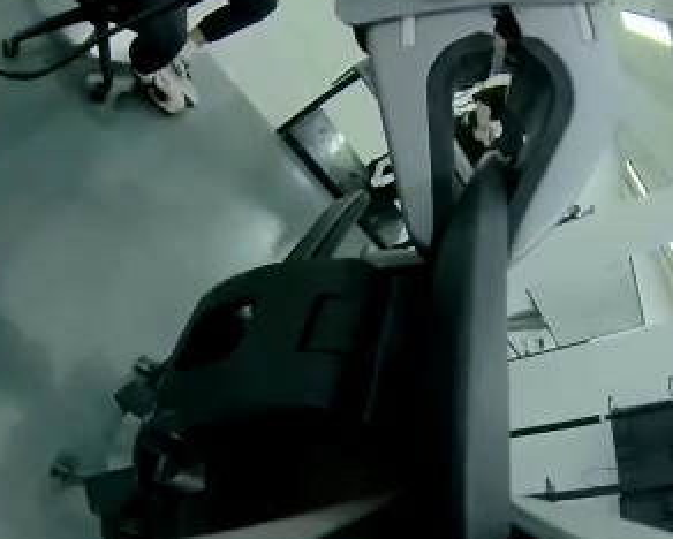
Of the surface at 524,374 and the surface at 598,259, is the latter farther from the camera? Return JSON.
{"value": false}

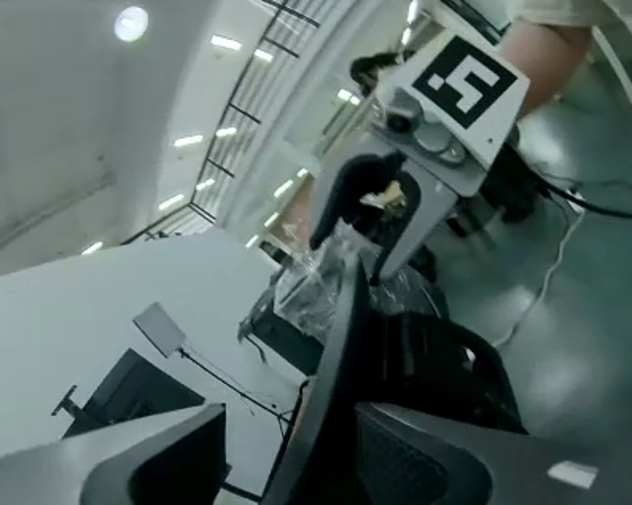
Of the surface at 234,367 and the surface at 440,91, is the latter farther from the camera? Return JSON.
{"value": false}

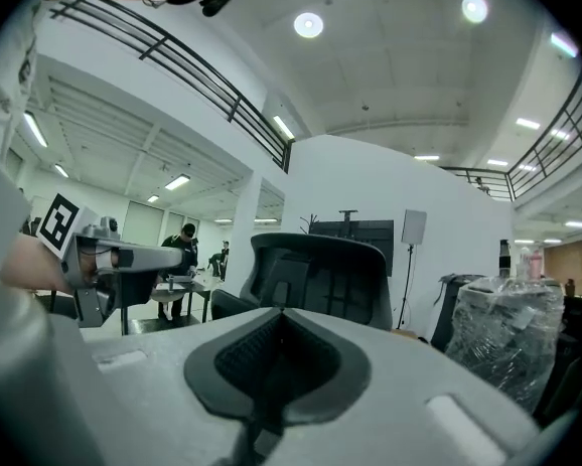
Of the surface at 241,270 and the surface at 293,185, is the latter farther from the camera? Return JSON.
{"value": true}

